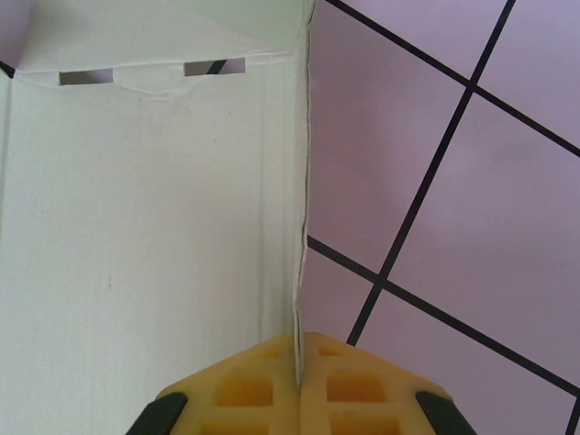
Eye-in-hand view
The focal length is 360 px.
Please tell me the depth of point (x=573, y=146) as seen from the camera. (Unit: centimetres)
16.9cm
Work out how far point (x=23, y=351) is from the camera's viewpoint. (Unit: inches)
4.5in
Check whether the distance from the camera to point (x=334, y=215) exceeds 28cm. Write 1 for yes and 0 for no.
0
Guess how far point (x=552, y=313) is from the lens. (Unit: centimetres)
15.5cm
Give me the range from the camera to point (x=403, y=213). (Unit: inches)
5.9in
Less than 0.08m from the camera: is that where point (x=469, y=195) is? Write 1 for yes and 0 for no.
0
